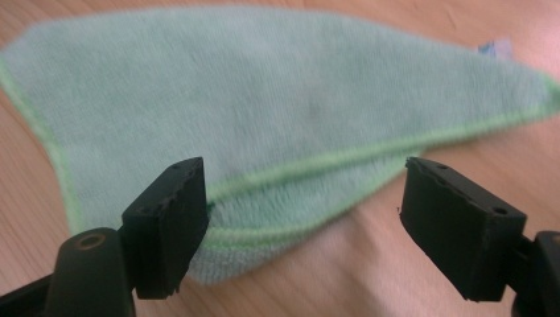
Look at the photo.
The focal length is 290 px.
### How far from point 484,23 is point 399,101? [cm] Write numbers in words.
thirteen centimetres

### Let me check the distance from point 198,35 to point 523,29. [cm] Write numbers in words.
twenty centimetres

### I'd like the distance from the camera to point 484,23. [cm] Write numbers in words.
eighteen centimetres

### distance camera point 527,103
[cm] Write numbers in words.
eleven centimetres

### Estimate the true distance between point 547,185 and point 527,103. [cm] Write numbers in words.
six centimetres

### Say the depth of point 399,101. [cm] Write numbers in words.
eleven centimetres

